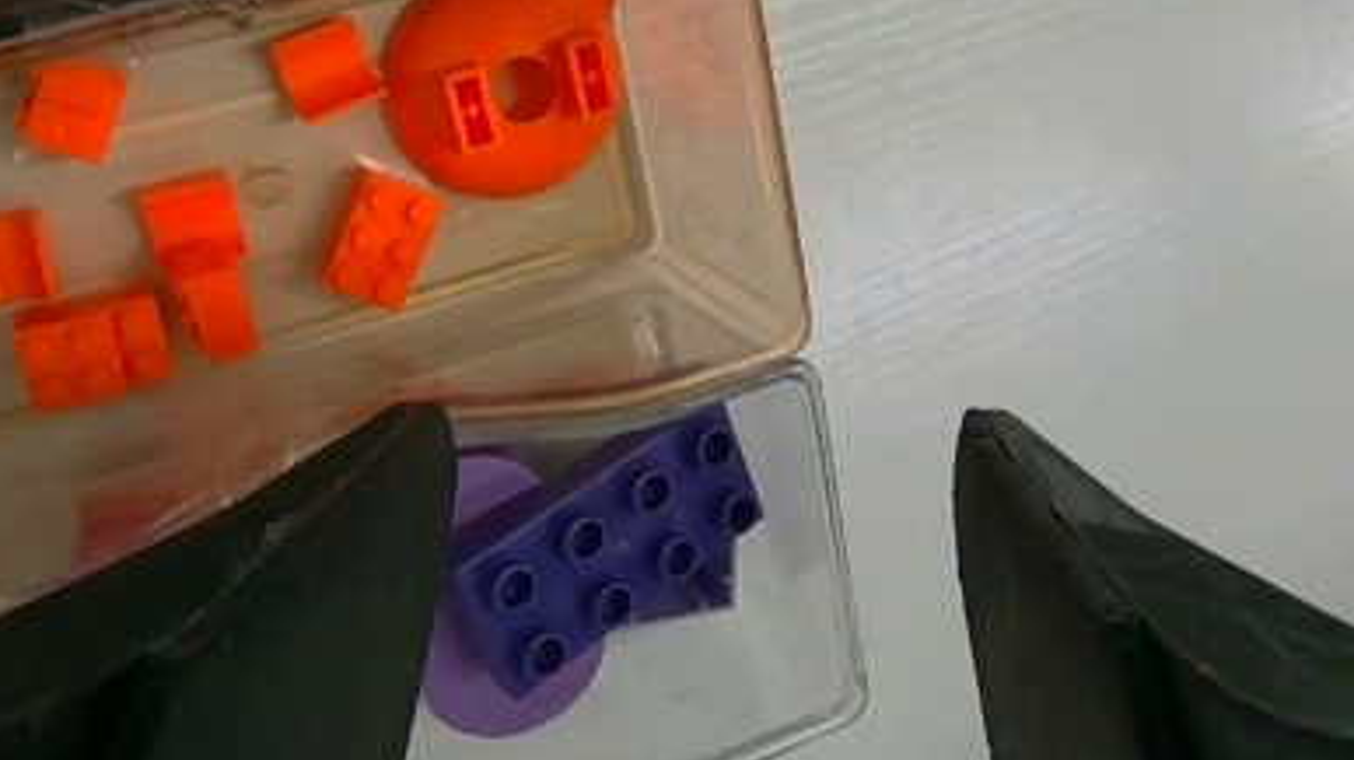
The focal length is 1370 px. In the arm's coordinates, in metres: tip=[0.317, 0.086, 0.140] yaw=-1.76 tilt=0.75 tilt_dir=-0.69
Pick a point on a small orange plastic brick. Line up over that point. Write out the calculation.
Small orange plastic brick: pixel (386, 232)
Going straight down, the gripper lands at: (448, 222)
Offset right in the picture: about -0.012 m
Offset up in the picture: about 0.000 m
Picture right, in the arm's axes = (cos(yaw), sin(yaw)) = (cos(-1.76), sin(-1.76)) = (-0.188, -0.982)
Picture up, in the arm's axes = (-sin(yaw), cos(yaw)) = (0.982, -0.188)
Move = offset right * picture right + offset up * picture up = -0.012 * (-0.188, -0.982) + 0.000 * (0.982, -0.188) = (0.002, 0.012) m
Goal = tip + move = (0.317, 0.086) + (0.002, 0.012) = (0.319, 0.098) m
Length of the move = sqrt(0.002^2 + 0.012^2) = 0.012 m
Lined up before moving (within 0.02 m)? 0.012 < 0.02, so yes
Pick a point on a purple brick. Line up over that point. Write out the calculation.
Purple brick: pixel (628, 537)
Going straight down, the gripper lands at: (448, 222)
Offset right in the picture: about 0.024 m
Offset up in the picture: about -0.058 m
Picture right, in the arm's axes = (cos(yaw), sin(yaw)) = (cos(-1.76), sin(-1.76)) = (-0.188, -0.982)
Picture up, in the arm's axes = (-sin(yaw), cos(yaw)) = (0.982, -0.188)
Move = offset right * picture right + offset up * picture up = 0.024 * (-0.188, -0.982) + (-0.058) * (0.982, -0.188) = (-0.061, -0.013) m
Goal = tip + move = (0.317, 0.086) + (-0.061, -0.013) = (0.256, 0.073) m
Length of the move = sqrt((-0.061)^2 + (-0.013)^2) = 0.062 m
Lined up before moving (within 0.02 m)? 0.062 >= 0.02, so no
